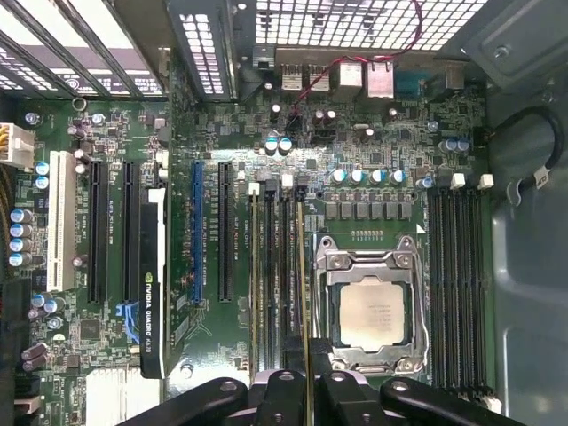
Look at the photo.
### Measure the straight-line distance from the spot at pixel [490, 220] to the spot at pixel [323, 322]. I need it in cm.
14.0 centimeters

### What is the depth value of the spot at pixel [524, 318]? I need it in cm.
22.1 centimeters

### For this image, is the camera closer to the spot at pixel [219, 406] or not, when compared with the silver CPU socket at pixel [373, 306]? True or false?
true

### From this vantage point, how far off is the spot at pixel [490, 220]? I need it in cm.
24.9 centimeters

### how far away is the spot at pixel [323, 322] from the camera in this shot
I need it in cm.
23.3 centimeters

